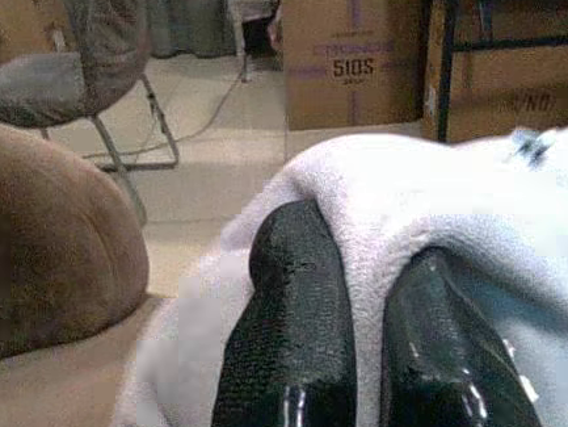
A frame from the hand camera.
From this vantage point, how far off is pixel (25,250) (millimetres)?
643 millimetres
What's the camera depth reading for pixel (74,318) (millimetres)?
684 millimetres
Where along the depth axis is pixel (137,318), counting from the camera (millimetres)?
725 millimetres
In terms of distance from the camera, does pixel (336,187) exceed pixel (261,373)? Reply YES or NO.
YES
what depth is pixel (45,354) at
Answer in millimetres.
684 millimetres
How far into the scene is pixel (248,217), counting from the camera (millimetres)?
125 millimetres
